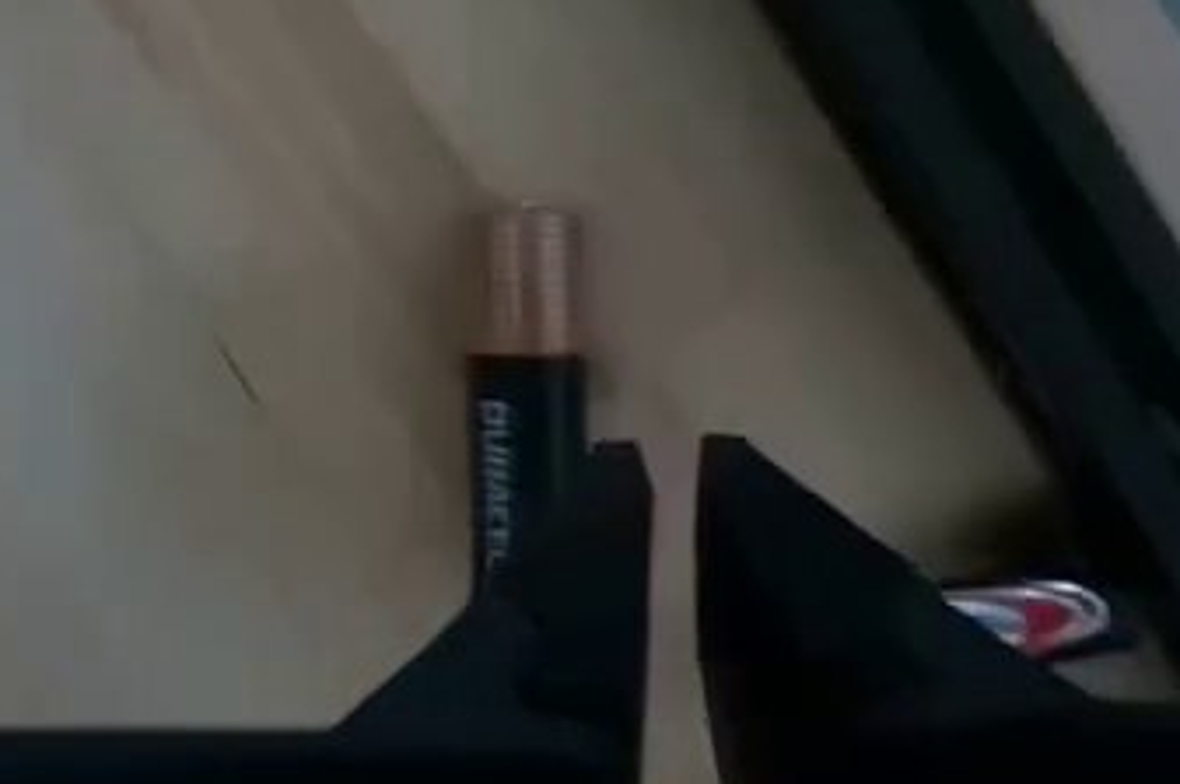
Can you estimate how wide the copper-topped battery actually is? roughly 0.4 inches
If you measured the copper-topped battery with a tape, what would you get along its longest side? roughly 0.7 inches
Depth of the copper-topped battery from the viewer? roughly 5.2 inches
